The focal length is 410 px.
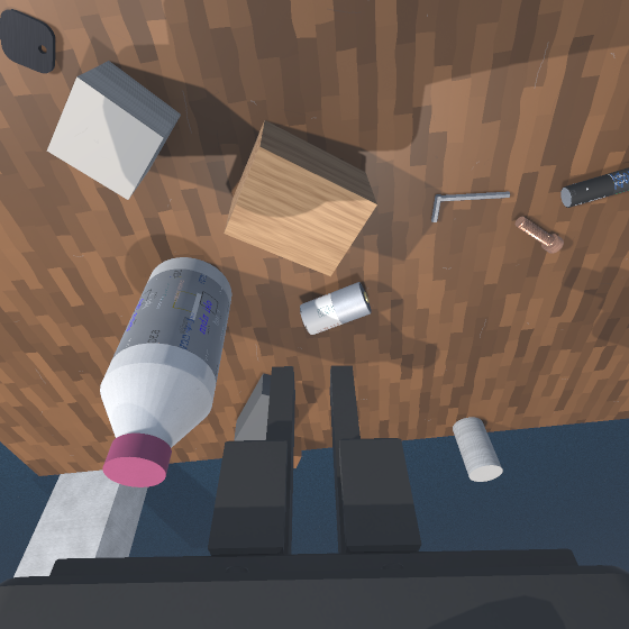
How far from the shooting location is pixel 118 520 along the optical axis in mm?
1306

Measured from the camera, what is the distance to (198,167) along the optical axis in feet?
0.833

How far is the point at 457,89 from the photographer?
231mm

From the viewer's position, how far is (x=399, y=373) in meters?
0.390

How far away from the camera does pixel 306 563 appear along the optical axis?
9.4 cm

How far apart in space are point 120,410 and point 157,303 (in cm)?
7.2

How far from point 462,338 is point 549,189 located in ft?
0.463

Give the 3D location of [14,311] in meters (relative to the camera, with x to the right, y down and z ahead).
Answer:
(-0.238, -0.002, 0.321)

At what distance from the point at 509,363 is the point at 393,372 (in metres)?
0.111

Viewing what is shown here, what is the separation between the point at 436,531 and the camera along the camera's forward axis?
2.229 metres

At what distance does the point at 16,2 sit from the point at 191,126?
0.093 metres

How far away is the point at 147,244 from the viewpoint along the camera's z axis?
287 millimetres

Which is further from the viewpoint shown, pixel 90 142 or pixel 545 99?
pixel 545 99

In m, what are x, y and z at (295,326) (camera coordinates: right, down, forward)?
(-0.016, 0.010, 0.344)

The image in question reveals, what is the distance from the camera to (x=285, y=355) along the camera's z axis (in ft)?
1.204

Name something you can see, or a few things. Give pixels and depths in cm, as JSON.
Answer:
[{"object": "hex key", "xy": [464, 197], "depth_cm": 27.0}, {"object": "bolt", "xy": [540, 235], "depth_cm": 28.5}, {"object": "block", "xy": [299, 201], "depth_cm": 22.1}, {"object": "bottle", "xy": [164, 368], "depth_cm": 21.8}, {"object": "battery", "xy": [335, 309], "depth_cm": 30.3}, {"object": "cube", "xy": [112, 128], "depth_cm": 19.8}]

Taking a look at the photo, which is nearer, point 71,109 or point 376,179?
point 71,109

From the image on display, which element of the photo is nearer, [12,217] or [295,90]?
[295,90]
